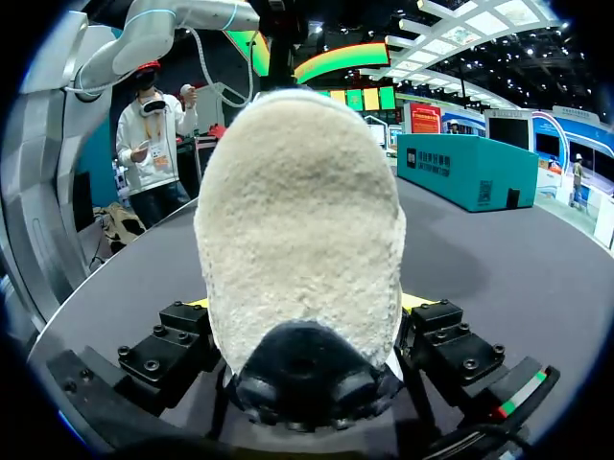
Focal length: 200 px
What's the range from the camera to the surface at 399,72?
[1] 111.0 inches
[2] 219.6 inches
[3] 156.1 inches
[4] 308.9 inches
2
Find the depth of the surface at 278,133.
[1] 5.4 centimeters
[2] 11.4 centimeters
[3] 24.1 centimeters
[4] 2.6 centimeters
1
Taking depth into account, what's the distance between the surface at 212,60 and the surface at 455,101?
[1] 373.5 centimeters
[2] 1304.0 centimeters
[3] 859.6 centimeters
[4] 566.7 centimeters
3
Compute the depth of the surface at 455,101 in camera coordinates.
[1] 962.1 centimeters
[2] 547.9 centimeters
2
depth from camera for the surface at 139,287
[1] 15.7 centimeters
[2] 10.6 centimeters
1
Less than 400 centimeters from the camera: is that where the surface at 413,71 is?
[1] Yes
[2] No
2
